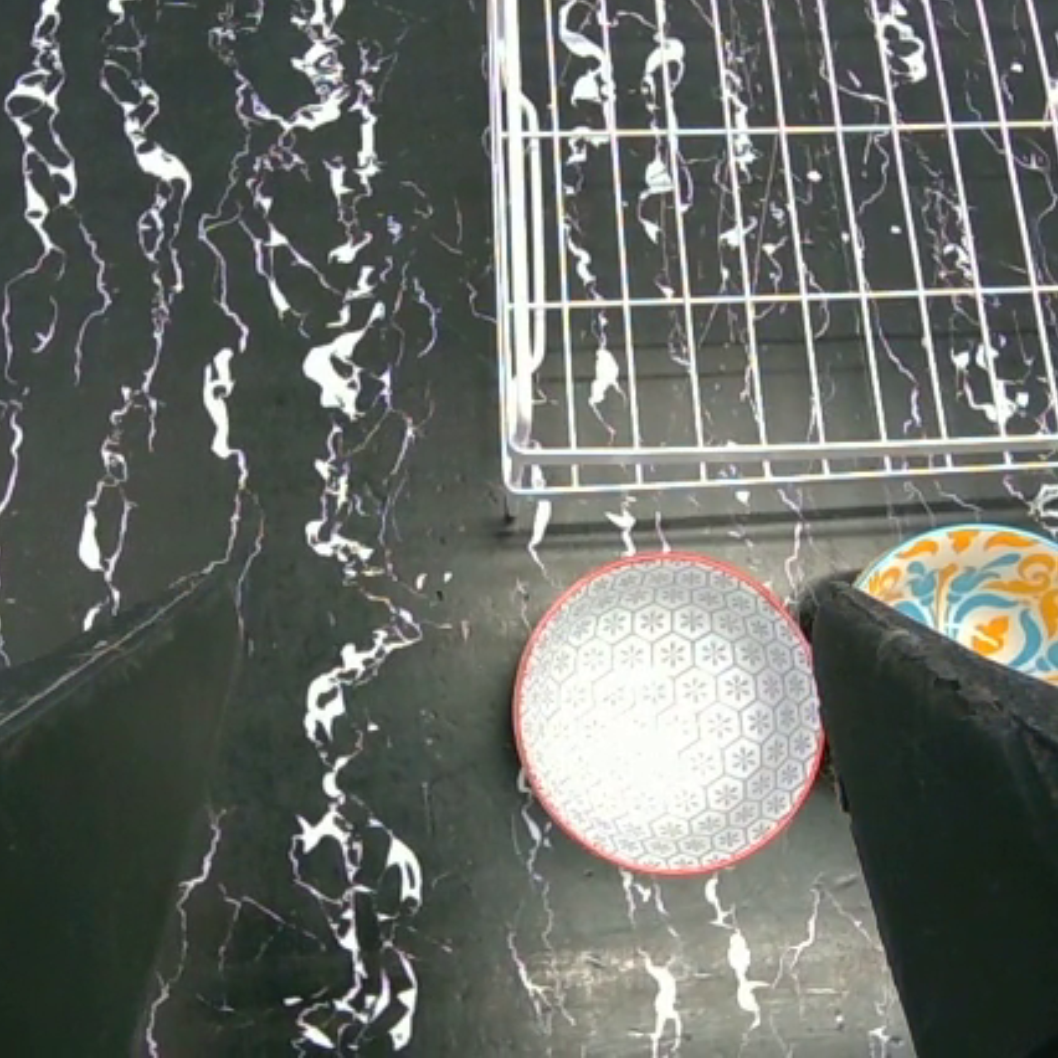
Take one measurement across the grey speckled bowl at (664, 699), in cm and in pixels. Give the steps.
True span: about 11.6 cm
Opposite edges: (668, 555), (668, 872)
Apparent span = 872 - 555 = 317 px
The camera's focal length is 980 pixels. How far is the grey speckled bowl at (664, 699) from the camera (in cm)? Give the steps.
Distance = focal length * true span / apparent span = 980 * 11.6 / 317 = 35.9 cm
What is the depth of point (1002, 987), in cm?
8.7
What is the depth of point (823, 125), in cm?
49.9
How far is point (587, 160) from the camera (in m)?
0.486
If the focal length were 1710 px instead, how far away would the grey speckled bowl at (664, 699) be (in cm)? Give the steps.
Distance = focal length * true span / apparent span = 1710 * 11.6 / 317 = 62.6 cm
